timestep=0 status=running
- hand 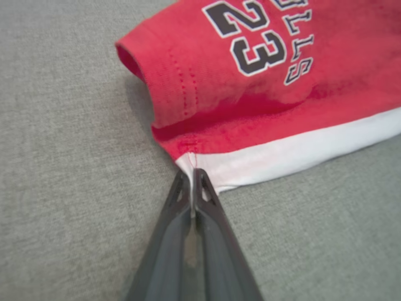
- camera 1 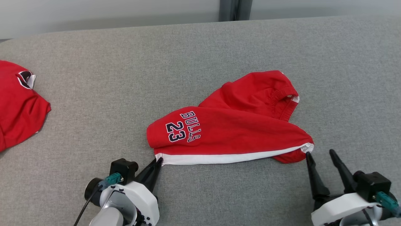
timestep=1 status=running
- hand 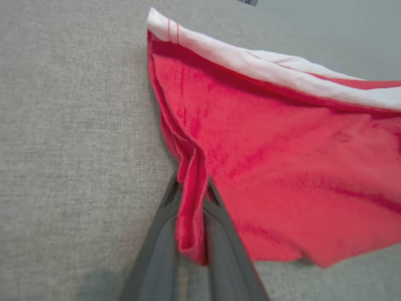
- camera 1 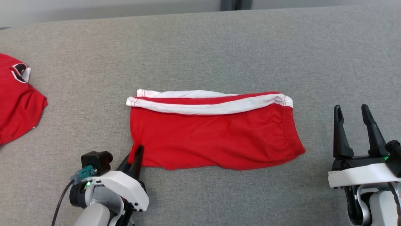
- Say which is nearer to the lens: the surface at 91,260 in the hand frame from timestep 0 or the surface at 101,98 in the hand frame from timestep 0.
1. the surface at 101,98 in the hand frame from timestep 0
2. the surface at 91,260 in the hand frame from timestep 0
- 2
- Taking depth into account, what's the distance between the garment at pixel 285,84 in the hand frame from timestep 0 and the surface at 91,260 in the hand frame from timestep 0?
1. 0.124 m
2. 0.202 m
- 1
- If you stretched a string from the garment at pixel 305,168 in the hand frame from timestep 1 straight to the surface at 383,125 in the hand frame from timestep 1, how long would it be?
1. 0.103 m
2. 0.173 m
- 1
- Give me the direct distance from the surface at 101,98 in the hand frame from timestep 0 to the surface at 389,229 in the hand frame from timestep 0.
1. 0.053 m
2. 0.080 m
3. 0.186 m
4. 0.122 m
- 3
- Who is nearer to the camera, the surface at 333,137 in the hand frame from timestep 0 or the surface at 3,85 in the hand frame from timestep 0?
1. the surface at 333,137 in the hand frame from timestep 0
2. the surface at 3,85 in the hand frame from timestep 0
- 2
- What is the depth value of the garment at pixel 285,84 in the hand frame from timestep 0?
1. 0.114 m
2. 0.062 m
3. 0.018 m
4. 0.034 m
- 1
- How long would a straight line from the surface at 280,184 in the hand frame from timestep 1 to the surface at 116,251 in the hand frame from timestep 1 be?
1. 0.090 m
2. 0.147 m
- 1
